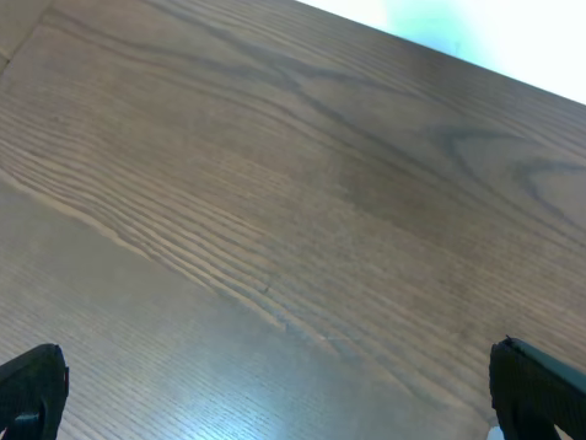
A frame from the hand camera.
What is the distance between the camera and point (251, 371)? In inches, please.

Depth: 15.0 inches.

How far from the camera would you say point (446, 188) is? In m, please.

Looks like 0.417 meters.

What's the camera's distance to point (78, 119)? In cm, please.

It's about 46.6 centimeters away.

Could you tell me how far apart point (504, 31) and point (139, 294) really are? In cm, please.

45.1 centimeters

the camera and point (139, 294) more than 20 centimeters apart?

yes

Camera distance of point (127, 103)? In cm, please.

It's roughly 46.8 centimeters from the lens.

